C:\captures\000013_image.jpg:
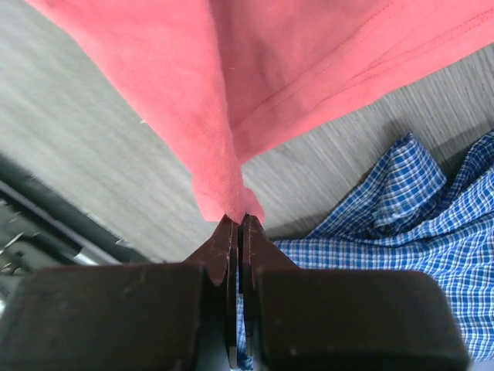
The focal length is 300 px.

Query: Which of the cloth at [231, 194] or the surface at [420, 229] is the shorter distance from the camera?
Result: cloth at [231, 194]
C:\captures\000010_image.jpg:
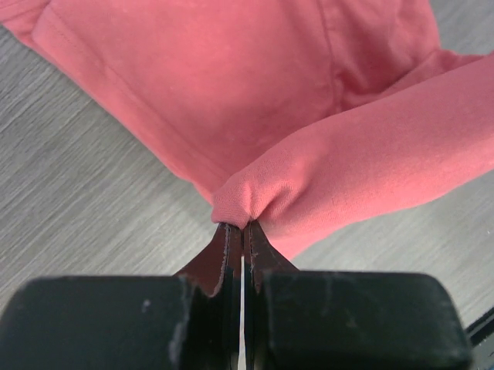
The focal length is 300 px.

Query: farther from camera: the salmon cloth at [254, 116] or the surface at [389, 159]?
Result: salmon cloth at [254, 116]
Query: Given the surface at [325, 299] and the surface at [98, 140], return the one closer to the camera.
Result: surface at [325, 299]
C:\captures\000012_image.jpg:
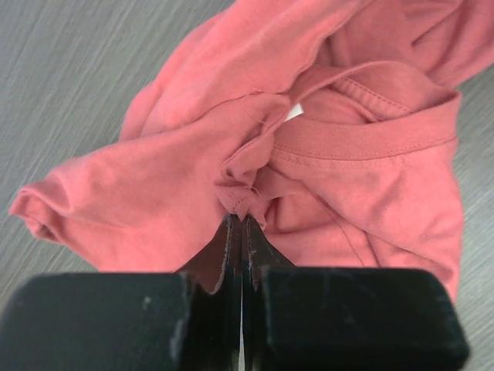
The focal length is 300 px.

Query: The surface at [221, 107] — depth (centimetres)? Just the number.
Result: 15.9
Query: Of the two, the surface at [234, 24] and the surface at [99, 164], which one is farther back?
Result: surface at [99, 164]
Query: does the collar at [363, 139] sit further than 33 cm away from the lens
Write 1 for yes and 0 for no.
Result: 0
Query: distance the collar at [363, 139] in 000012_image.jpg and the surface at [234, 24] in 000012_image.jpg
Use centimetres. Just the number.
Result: 8.6
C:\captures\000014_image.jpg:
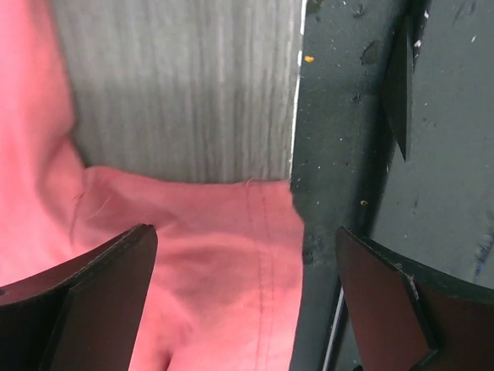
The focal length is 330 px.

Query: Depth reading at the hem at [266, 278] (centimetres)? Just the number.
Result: 17.0
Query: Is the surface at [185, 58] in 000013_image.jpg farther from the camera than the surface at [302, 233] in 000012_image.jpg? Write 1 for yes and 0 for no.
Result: 0
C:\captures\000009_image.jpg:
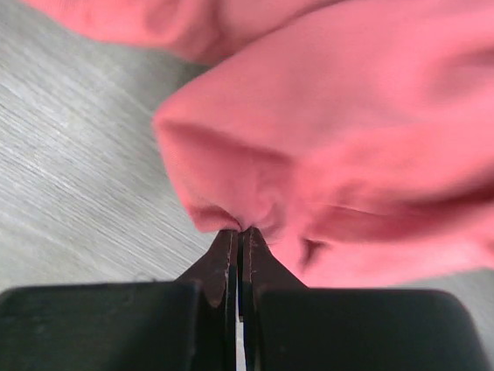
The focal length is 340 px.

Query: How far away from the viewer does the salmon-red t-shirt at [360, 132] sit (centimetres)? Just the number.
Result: 15.4
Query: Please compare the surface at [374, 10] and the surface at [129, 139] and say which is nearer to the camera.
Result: surface at [374, 10]
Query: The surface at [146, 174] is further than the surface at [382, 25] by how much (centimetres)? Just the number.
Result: 3.7
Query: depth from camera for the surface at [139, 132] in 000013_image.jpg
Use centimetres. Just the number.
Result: 19.8
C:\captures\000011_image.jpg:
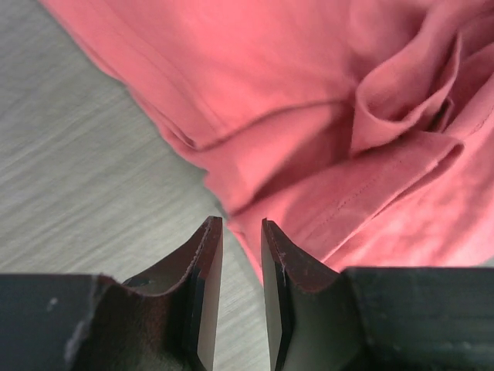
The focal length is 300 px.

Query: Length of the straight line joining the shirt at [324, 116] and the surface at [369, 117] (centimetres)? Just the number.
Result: 3.4
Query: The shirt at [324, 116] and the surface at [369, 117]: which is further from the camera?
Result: shirt at [324, 116]
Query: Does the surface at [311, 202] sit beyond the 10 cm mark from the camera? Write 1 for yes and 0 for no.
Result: 1
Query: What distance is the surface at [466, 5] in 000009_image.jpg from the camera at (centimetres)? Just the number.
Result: 13.8
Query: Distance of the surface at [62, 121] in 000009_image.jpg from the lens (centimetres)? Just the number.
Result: 15.4
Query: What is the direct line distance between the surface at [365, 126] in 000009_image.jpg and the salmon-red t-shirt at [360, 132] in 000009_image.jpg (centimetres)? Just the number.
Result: 0.3
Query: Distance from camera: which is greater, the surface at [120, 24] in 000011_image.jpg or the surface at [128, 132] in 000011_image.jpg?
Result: surface at [128, 132] in 000011_image.jpg
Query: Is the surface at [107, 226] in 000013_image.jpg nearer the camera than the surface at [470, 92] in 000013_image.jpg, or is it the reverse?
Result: surface at [470, 92] in 000013_image.jpg
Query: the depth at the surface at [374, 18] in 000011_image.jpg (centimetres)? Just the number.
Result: 15.9
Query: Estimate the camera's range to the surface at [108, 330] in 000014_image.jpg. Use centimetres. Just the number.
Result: 10.0
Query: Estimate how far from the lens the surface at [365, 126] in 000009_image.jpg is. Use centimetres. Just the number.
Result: 15.3
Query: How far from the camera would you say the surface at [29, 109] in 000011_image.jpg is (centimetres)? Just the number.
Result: 16.1
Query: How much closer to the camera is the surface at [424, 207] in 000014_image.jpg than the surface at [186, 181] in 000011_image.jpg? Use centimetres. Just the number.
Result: 3.9
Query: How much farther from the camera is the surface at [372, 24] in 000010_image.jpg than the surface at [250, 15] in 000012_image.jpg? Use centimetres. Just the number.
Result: 6.8
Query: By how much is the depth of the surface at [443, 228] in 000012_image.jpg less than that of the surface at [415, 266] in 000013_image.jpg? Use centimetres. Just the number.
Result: 4.9
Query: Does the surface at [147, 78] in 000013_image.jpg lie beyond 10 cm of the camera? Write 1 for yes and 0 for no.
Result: 1
